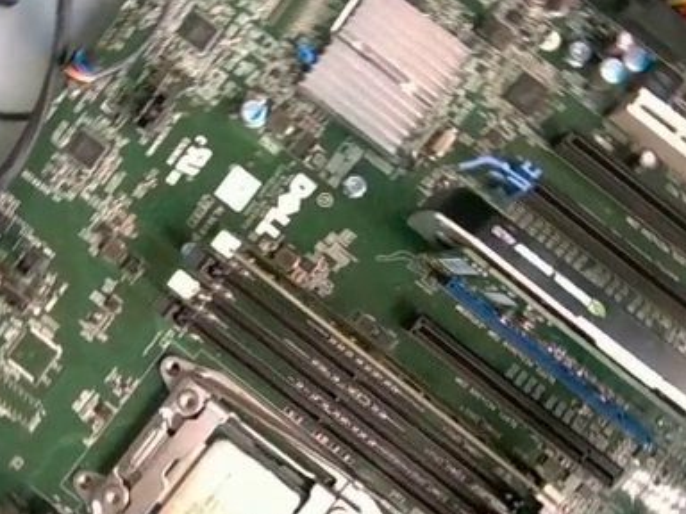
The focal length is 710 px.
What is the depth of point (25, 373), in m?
0.28
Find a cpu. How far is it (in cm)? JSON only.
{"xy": [227, 507], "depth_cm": 26.4}
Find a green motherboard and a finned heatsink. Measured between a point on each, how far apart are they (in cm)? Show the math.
Green motherboard: pixel (120, 229), depth ≈ 26.8 cm
Finned heatsink: pixel (384, 59), depth ≈ 24.5 cm
Difference across the image ≈ 11.1 cm
Depth difference = 26.8 - 24.5 = 2.3 cm
Distance = sqrt(difference across the image^2 + depth difference^2) = sqrt(11.1^2 + 2.3^2) = 11.3 cm
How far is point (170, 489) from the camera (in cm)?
26.7
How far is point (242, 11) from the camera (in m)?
0.26
